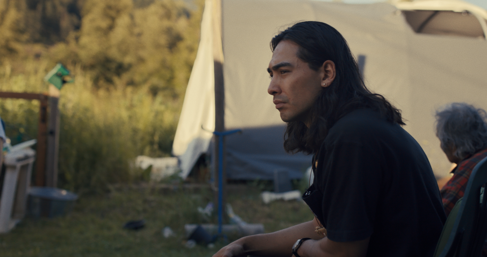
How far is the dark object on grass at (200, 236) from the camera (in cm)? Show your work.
Edges: (195, 228), (213, 242)
True size ≈ 22.2 cm
Apparent size = √((213 - 195)² + (242 - 228)²) = 23 px
Focal length ≈ 360 px
Depth = focal length · true size / apparent size = 360 · 22.2 / 23 = 347.5 cm
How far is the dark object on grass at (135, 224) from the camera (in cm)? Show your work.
Edges: (123, 226), (145, 224)
True size ≈ 25.2 cm
Apparent size = √((145 - 123)² + (226 - 224)²) = 22 px
Depth = focal length · true size / apparent size = 360 · 25.2 / 22 = 412.4 cm
